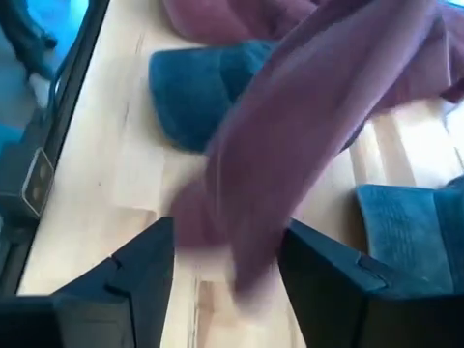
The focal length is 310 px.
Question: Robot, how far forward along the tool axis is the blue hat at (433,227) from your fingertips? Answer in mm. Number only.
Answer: 156

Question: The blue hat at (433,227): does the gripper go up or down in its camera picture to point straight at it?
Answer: down

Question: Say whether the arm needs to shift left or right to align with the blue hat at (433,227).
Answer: right

